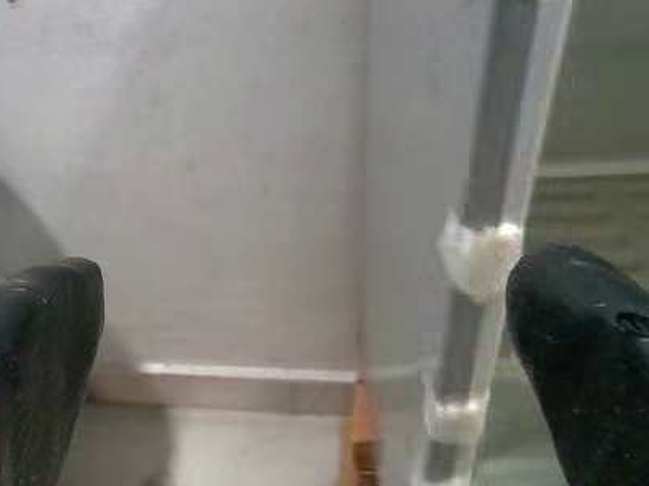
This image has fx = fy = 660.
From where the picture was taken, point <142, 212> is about 86.6 cm away.
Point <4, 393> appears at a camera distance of 6.2 cm.
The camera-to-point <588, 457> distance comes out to 8.3 cm.
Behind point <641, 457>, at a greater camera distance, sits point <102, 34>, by 66.2 cm.
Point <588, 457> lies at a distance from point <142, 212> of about 83.4 cm.
